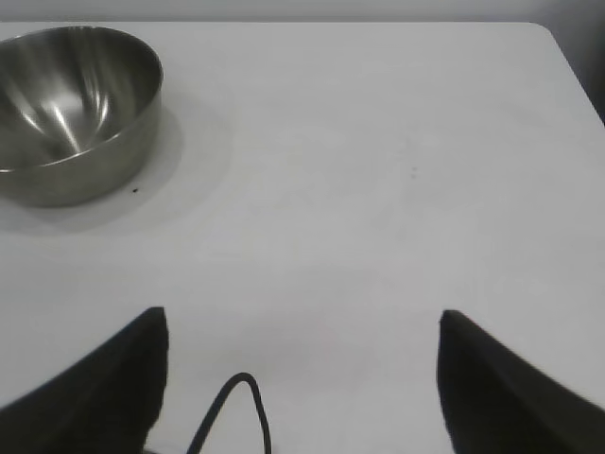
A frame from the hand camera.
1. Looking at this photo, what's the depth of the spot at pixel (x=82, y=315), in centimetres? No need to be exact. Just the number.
36
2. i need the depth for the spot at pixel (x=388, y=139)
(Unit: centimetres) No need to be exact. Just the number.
49
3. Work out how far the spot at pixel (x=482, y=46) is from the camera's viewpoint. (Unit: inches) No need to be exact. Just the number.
24
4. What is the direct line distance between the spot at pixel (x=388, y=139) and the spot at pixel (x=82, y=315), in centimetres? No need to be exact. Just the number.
32
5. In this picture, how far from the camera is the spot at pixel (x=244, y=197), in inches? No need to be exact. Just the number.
17
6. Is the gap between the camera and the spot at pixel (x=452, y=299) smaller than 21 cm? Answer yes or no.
no
